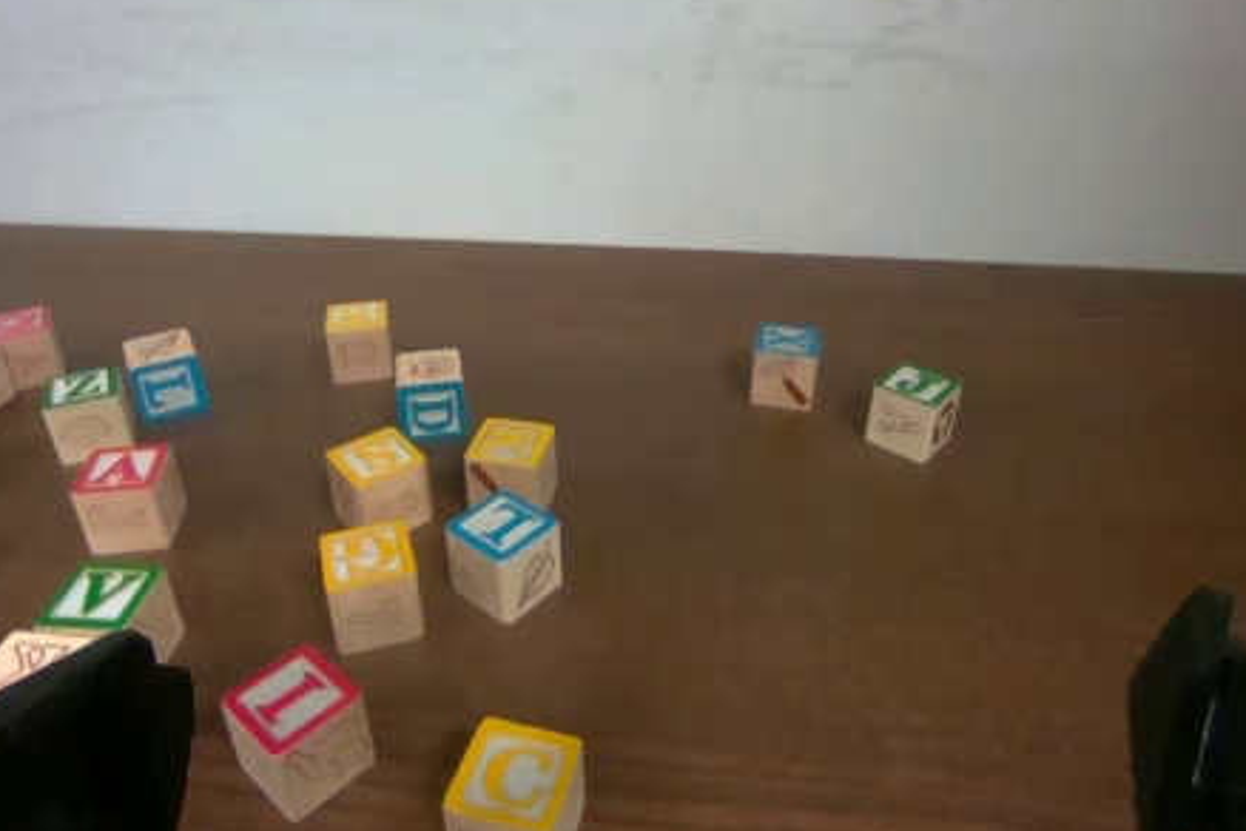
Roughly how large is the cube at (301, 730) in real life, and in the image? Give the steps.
Actual span ≈ 4.1 cm
Endpoints: (263, 673), (341, 789)
Apparent span = sqrt((341 - 263)^2 + (789 - 673)^2) = 140 px
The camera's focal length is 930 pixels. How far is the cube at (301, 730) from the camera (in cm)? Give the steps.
Depth = focal length * actual span / apparent span = 930 * 4.1 / 140 = 27.2 cm
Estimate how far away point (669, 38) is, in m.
0.557
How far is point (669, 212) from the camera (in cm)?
61.3
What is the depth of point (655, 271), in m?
0.593
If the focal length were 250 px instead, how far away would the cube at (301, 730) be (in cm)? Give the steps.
Depth = focal length * actual span / apparent span = 250 * 4.1 / 140 = 7.3 cm
